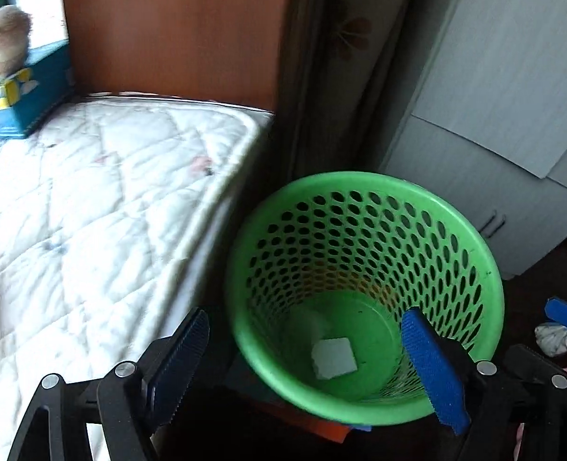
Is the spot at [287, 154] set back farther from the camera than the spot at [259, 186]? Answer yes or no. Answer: Yes
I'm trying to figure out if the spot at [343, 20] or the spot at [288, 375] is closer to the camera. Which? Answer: The spot at [288, 375]
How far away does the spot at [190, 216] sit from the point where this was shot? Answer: 201 mm
